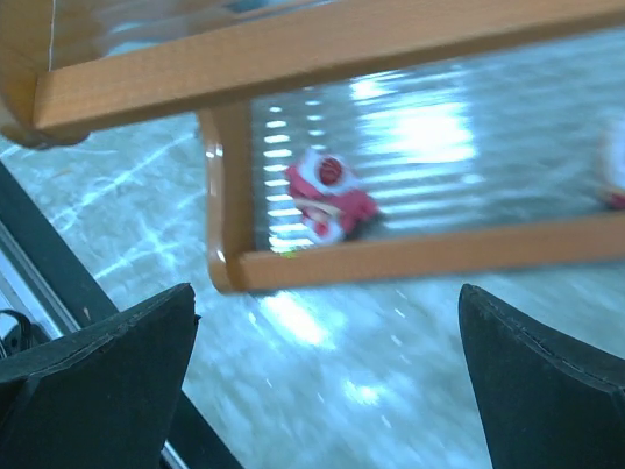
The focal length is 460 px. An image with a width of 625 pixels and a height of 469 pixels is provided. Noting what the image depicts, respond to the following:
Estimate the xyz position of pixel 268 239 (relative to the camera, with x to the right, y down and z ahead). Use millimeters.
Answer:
(-27, 3, 291)

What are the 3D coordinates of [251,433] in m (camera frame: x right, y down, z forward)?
(-0.036, 0.119, 0.273)

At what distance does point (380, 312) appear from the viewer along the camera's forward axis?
261 mm

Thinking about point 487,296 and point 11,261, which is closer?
point 487,296

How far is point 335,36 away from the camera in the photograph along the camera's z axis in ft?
0.394

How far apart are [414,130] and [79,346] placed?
0.226 metres

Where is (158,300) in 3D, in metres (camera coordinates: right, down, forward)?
(-0.042, 0.018, 0.128)

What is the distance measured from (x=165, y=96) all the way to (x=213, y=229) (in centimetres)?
13.1

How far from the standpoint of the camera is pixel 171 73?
0.441 ft

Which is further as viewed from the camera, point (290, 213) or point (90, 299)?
point (90, 299)

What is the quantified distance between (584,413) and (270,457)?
233 mm

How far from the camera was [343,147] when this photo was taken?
28.6 cm

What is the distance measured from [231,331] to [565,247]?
197mm

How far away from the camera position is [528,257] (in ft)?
0.721

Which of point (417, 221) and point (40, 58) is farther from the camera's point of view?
point (417, 221)

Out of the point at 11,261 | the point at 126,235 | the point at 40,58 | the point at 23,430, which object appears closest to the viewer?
the point at 23,430

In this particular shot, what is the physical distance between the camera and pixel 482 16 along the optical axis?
10.9 cm

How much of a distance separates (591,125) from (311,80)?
0.639 ft

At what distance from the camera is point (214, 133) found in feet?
0.860

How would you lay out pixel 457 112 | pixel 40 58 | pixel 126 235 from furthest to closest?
pixel 126 235
pixel 457 112
pixel 40 58

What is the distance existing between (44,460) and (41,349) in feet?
0.083

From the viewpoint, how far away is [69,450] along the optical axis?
0.084m

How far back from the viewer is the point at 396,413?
248mm
